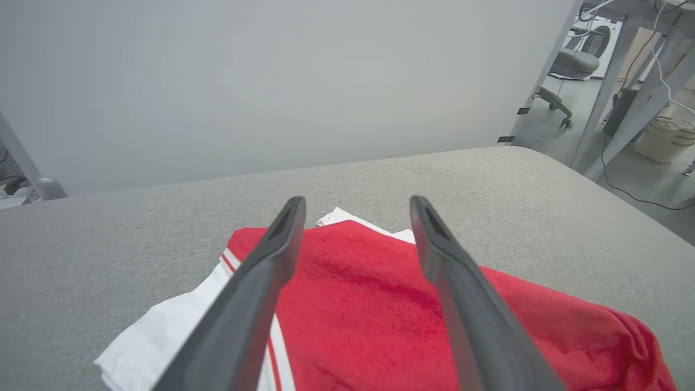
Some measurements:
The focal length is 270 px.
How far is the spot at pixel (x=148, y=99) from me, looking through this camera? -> Roughly 48.7 centimetres
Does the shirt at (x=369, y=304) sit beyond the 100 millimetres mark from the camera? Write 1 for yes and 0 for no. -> 1
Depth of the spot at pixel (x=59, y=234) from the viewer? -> Roughly 27.4 centimetres
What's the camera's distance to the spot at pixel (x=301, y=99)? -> Roughly 56.5 centimetres
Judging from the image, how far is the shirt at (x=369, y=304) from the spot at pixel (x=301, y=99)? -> Roughly 46.7 centimetres
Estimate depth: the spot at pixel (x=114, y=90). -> Roughly 46.2 centimetres
